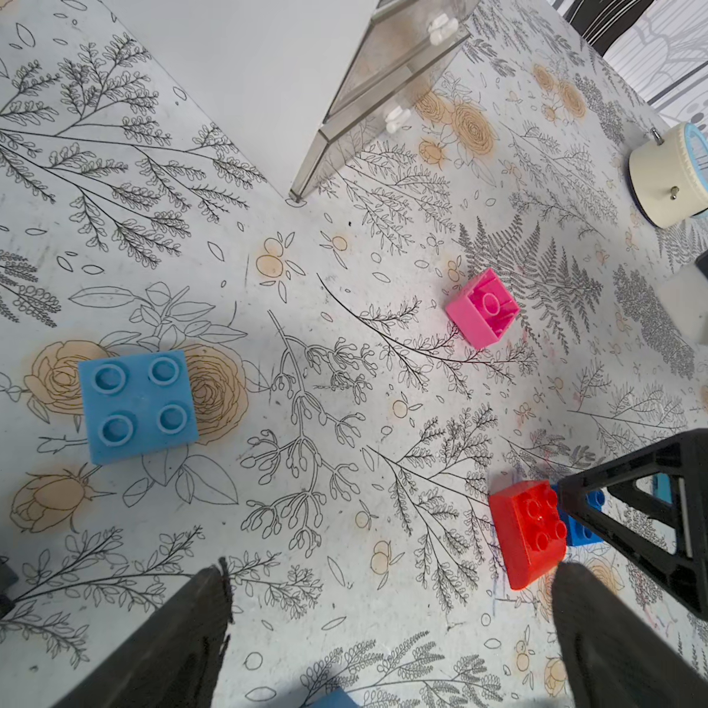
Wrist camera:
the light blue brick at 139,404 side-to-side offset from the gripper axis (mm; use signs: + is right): -83
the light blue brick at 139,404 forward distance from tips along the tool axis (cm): 5.2
